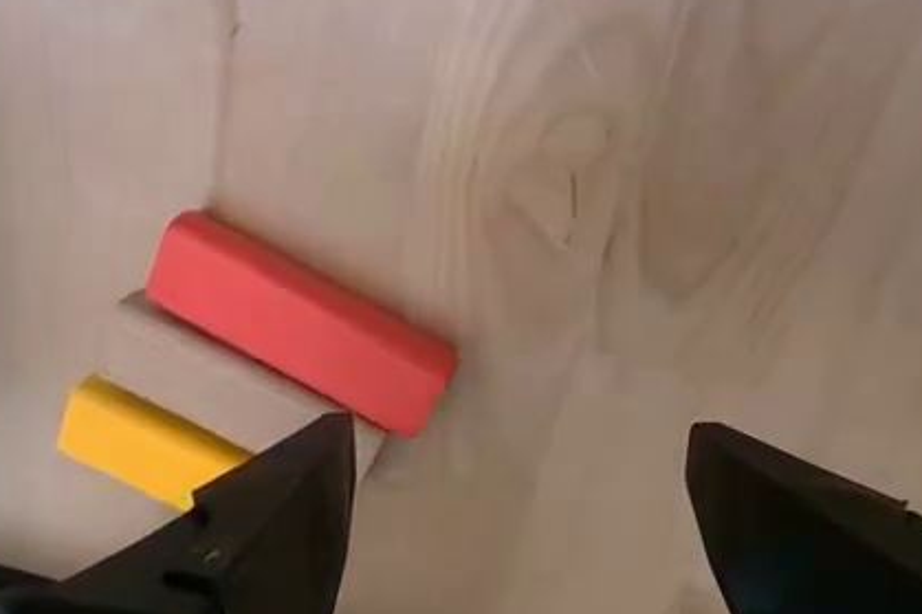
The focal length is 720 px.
Query: is the red block seen at (273, 309) right of the gripper? (yes/no)
Result: No
Query: In the wrist camera image, which vertical direction is the red block seen at (273, 309) from the yellow block seen at (126, 439)? Reply with down or up.
Result: up
Query: is the yellow block seen at (126, 439) left or right of the red block seen at (273, 309) in this picture?
Result: left
